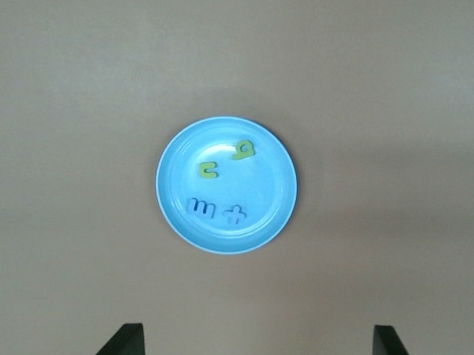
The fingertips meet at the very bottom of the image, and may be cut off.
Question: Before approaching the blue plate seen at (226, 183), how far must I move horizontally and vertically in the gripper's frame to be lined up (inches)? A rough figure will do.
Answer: 3 left / 2 up

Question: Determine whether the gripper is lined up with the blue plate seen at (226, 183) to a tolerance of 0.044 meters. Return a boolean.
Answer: False

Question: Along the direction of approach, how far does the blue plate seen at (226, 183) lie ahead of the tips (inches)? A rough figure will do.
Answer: 16

